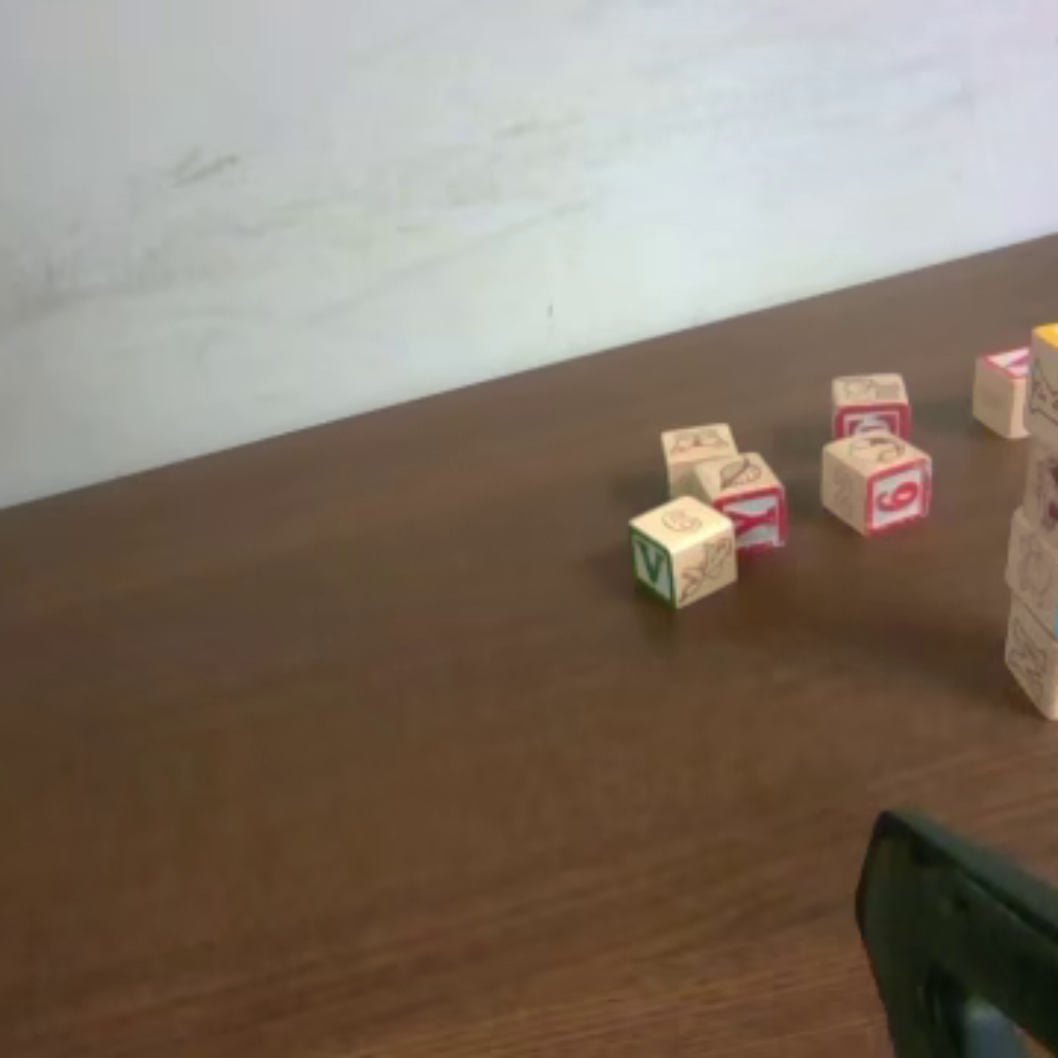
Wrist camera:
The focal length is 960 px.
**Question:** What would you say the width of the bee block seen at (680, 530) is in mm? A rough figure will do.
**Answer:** About 42 mm

